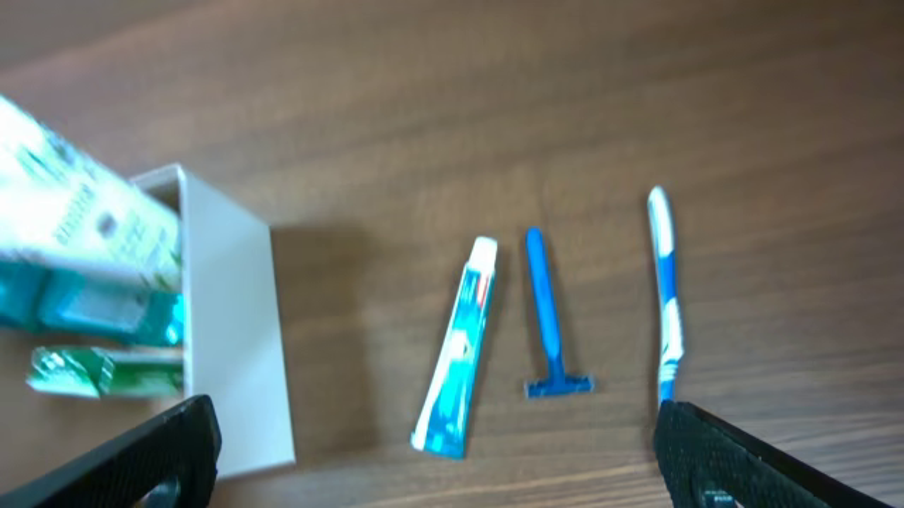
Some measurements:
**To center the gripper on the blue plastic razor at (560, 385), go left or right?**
right

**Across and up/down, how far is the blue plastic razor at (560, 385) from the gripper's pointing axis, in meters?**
0.070 m right, 0.124 m down

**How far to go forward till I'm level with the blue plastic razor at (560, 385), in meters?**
0.155 m

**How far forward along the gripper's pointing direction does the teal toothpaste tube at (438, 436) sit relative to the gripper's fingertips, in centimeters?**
14.8 cm

